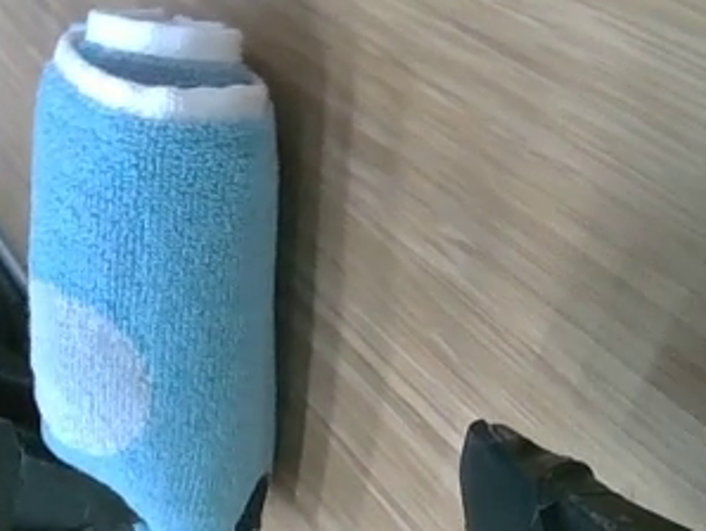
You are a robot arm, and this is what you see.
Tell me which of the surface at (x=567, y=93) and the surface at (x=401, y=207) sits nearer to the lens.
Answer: The surface at (x=567, y=93).
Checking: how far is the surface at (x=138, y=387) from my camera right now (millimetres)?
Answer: 206 mm.
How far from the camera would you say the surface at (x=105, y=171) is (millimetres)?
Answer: 188 mm.
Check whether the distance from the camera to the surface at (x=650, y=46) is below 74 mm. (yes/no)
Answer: No.
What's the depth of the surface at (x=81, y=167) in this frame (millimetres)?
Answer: 190 mm.
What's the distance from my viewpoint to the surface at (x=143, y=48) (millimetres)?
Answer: 193 mm.
